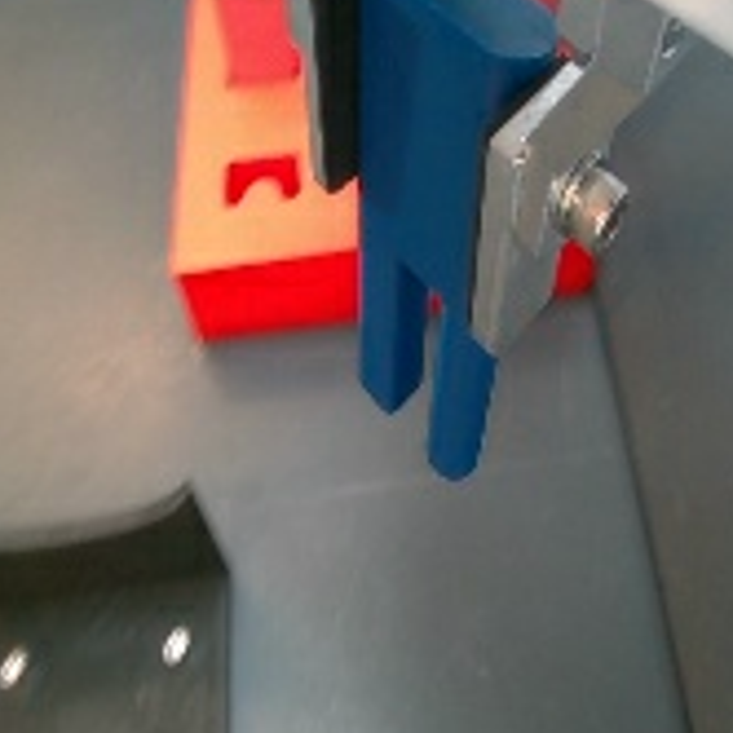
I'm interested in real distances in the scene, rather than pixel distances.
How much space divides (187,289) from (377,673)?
0.177 meters

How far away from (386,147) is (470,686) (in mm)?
231

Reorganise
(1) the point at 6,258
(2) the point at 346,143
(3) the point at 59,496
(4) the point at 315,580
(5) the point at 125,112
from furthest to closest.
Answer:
(5) the point at 125,112 → (1) the point at 6,258 → (3) the point at 59,496 → (4) the point at 315,580 → (2) the point at 346,143

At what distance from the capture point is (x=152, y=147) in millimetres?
467

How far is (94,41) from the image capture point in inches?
20.31

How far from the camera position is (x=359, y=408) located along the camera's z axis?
37.7 cm

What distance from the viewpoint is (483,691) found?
0.314 metres

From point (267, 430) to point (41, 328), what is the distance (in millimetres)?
149

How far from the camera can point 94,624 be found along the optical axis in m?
0.330

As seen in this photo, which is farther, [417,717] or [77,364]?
[77,364]

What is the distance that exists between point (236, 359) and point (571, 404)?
188 mm

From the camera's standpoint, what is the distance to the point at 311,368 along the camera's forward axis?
0.390 m

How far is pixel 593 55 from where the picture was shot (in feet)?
0.324

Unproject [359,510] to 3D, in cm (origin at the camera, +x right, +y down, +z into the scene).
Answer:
(-0.3, 5.5, 35.4)

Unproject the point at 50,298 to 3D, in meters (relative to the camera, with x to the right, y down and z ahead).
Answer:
(-0.190, -0.031, 0.421)

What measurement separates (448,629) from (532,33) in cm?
25.5

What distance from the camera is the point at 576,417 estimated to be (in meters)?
0.367

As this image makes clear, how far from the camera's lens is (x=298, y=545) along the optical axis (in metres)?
0.348

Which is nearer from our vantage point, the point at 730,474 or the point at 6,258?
the point at 730,474

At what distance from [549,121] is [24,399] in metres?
0.367

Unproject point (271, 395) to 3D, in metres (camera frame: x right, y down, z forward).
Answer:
(-0.052, 0.012, 0.384)

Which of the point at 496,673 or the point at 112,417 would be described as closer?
the point at 496,673

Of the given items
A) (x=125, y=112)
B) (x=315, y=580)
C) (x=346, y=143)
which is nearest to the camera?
(x=346, y=143)
